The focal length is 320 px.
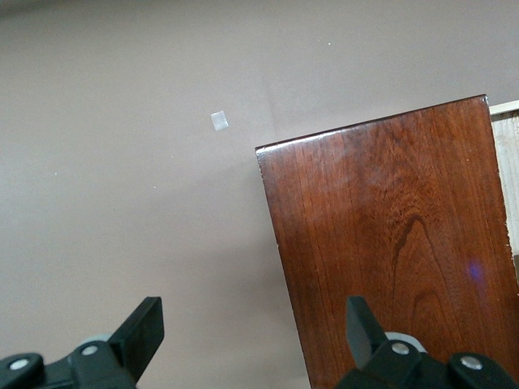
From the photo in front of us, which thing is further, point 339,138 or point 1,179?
point 1,179

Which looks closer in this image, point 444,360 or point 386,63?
point 444,360

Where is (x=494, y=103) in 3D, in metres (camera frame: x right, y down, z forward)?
(0.398, -0.162, 0.533)

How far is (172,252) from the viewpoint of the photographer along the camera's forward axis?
0.574 metres

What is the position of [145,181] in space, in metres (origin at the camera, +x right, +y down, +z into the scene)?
(-0.210, -0.029, 0.563)

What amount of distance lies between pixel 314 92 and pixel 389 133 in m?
0.234

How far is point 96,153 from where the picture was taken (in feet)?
1.838

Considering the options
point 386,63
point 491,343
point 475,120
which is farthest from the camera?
point 386,63

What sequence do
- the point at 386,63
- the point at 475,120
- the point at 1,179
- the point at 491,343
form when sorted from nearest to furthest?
the point at 475,120 < the point at 491,343 < the point at 386,63 < the point at 1,179

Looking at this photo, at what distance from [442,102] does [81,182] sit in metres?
0.652

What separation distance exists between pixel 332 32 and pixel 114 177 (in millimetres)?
458

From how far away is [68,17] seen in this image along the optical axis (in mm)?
540

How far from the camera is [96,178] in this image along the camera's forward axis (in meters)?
0.565

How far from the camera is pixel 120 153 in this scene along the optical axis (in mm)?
559

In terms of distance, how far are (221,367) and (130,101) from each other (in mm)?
516

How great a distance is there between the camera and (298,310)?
0.361 m

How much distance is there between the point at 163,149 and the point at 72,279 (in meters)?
0.300

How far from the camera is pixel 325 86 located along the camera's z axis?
539 millimetres

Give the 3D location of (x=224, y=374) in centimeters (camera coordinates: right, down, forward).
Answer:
(-7.2, 33.5, 59.3)

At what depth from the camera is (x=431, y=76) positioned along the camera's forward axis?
0.533m

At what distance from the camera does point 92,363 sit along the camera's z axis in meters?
0.101

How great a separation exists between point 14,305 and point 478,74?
93.6 cm
